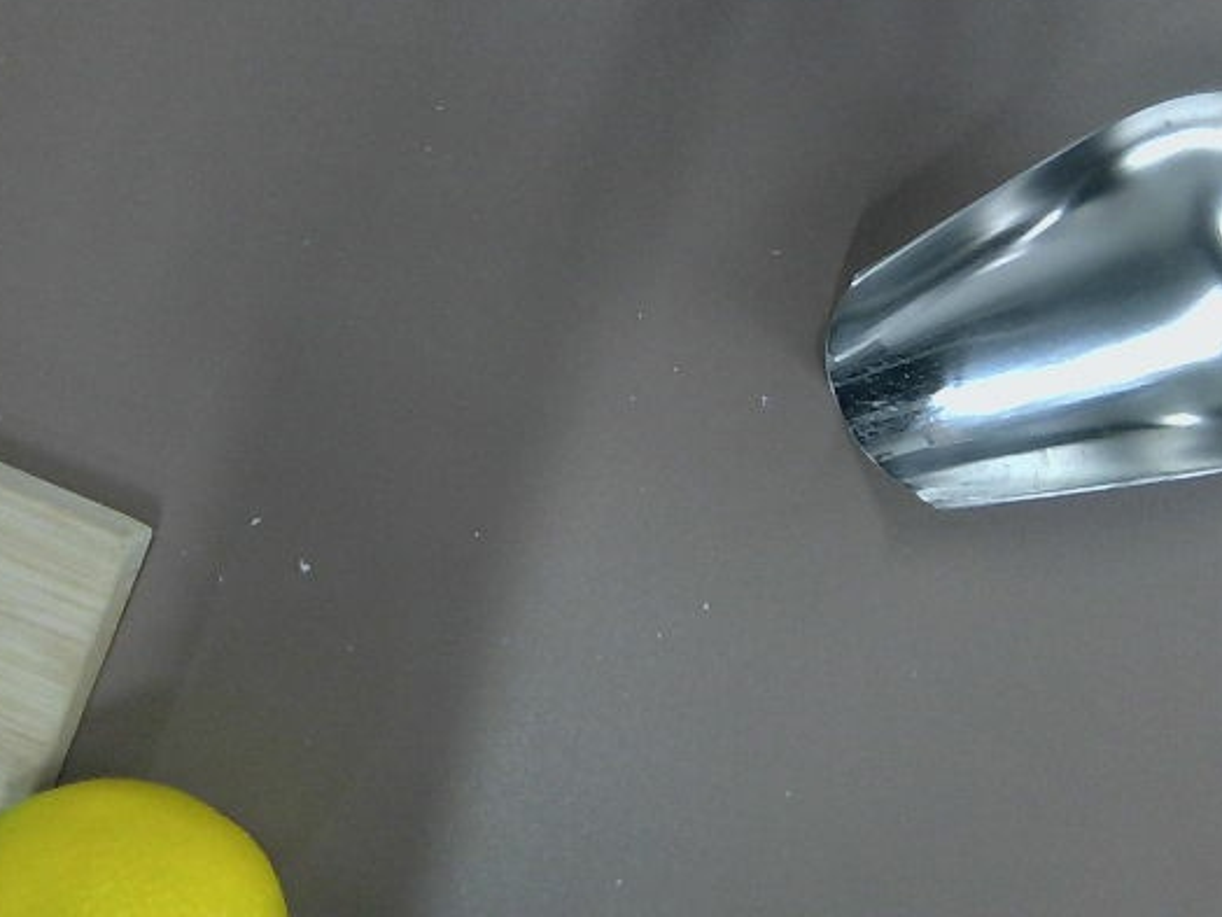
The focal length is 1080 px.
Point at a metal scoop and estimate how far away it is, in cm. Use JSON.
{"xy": [1153, 309], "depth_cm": 29.5}
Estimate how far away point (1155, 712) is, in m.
0.319
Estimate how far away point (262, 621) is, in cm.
31.9
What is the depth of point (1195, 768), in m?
0.319
